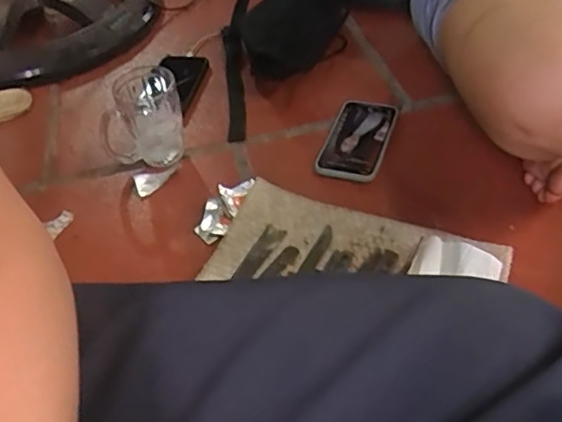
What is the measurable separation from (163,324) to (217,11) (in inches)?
33.79

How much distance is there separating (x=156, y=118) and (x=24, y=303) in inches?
20.47

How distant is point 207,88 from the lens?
0.905 metres

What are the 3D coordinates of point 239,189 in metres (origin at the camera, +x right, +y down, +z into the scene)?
(-0.052, -0.026, 0.701)

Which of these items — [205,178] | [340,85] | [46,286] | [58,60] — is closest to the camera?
[46,286]

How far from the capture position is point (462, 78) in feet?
2.215

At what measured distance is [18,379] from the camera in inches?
8.18

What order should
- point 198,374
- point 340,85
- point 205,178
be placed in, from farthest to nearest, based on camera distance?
point 340,85 > point 205,178 > point 198,374

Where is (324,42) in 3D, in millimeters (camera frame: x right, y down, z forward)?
(66, -255, 864)

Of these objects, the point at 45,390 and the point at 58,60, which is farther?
the point at 58,60

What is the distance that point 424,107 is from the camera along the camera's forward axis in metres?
0.804

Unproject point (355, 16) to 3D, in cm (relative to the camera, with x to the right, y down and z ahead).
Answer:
(12.8, -33.6, 98.3)

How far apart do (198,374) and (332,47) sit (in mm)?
680

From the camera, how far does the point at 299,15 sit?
925mm

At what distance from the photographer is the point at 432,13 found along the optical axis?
2.564 feet

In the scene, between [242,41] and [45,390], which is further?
[242,41]

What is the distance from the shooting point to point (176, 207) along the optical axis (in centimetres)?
71.2

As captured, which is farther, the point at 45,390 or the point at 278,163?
the point at 278,163

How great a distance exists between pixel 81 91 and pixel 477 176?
1.984ft

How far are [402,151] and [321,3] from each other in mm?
336

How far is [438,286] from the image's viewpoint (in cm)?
31.7

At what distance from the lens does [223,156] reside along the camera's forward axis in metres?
0.767

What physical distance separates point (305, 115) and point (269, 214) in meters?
0.210
